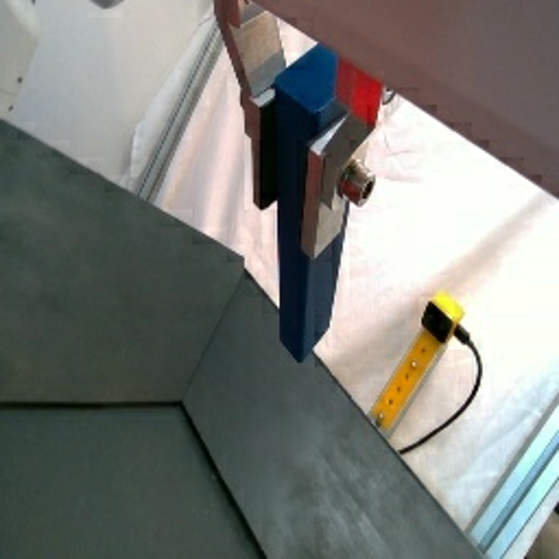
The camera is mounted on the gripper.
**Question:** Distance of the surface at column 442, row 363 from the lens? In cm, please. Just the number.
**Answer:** 55.0

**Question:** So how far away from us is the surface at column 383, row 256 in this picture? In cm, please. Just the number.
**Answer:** 65.0

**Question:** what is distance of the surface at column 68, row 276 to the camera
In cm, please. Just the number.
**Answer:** 37.8

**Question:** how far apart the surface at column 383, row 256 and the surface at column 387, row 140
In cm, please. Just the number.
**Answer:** 19.5

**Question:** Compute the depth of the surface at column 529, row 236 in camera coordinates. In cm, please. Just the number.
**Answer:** 53.3

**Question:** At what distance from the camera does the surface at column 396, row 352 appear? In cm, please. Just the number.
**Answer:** 59.7

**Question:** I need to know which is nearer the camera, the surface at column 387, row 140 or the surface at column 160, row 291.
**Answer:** surface at column 160, row 291

